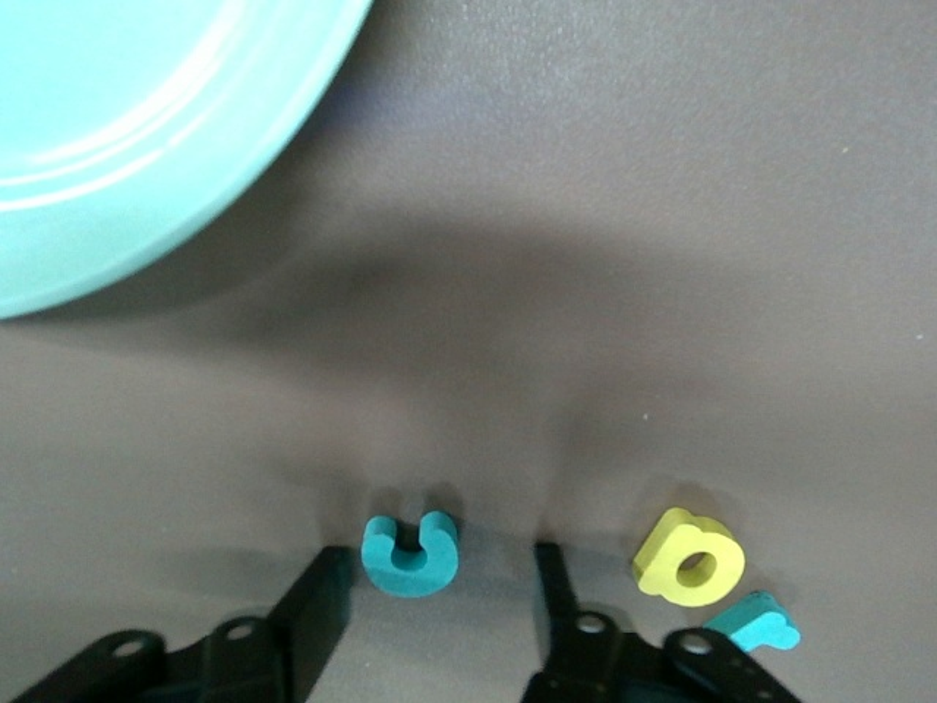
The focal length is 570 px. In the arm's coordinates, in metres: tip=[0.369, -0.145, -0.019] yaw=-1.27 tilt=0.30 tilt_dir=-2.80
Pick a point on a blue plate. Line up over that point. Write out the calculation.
Blue plate: at (148, 109)
Going straight down, the gripper lands at: (437, 572)
Error right in the image ≈ -0.048 m
Error up in the image ≈ 0.125 m
Image right, in the arm's axes = (cos(yaw), sin(yaw)) = (cos(-1.27), sin(-1.27)) = (0.296, -0.955)
Image up, in the arm's axes = (-sin(yaw), cos(yaw)) = (0.955, 0.296)
Move = error right × image right + error up × image up = -0.048 × (0.296, -0.955) + 0.125 × (0.955, 0.296) = (0.105, 0.083) m
New position = tip + move = (0.369, -0.145) + (0.105, 0.083) = (0.474, -0.062) m
Length of the move = √(0.105² + 0.083²) = 0.134 m
Already lined up (within 0.02 m)? 0.134 ≥ 0.02, so no
